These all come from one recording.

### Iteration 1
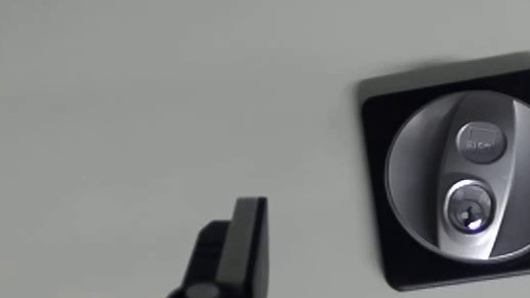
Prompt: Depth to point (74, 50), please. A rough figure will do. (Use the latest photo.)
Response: ~0.36 m

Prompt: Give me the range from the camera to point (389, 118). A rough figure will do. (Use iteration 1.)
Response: ~0.30 m


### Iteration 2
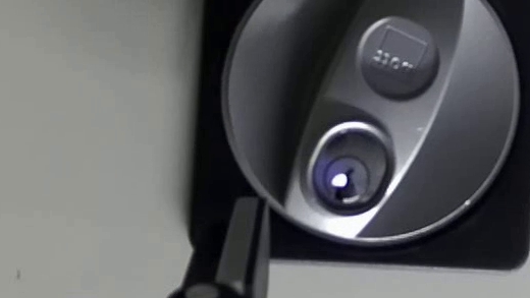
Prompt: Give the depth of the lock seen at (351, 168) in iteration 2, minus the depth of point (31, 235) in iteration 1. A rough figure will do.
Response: -0.16 m

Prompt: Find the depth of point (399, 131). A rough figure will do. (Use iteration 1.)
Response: ~0.30 m


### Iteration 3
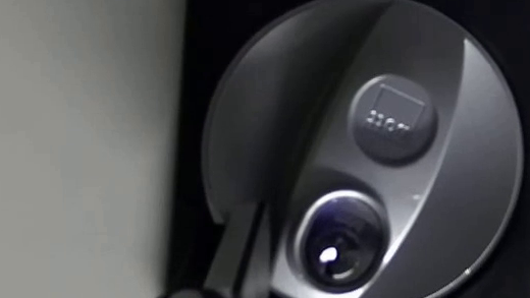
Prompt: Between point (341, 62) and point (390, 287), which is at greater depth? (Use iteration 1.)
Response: point (341, 62)


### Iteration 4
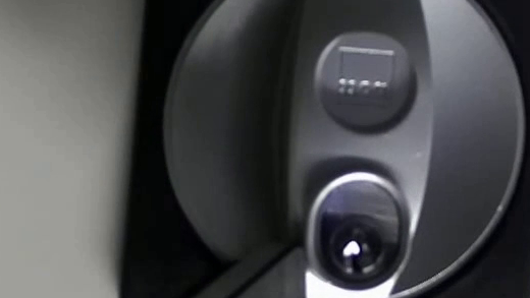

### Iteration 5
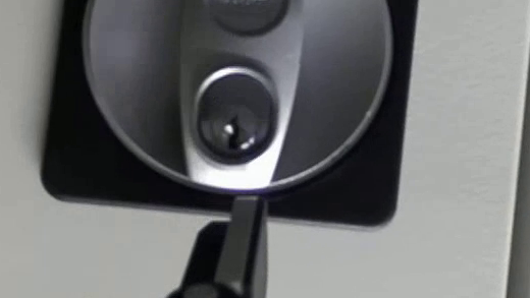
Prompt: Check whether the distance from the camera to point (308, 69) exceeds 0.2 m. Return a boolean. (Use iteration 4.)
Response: false

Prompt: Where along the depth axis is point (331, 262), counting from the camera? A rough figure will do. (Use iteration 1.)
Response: ~0.29 m

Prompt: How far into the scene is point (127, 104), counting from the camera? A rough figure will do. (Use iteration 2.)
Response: ~0.18 m

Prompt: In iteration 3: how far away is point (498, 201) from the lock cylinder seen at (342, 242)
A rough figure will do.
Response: ~0.04 m

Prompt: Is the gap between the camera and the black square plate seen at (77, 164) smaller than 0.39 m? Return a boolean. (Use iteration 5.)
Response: true

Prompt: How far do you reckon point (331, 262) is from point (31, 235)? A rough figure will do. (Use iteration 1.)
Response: ~0.14 m

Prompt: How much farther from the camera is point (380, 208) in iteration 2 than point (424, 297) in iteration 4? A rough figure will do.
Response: 0.03 m

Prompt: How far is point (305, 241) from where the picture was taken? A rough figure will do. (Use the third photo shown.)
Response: ~0.15 m

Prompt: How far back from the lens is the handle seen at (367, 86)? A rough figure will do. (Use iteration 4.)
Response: ~0.13 m

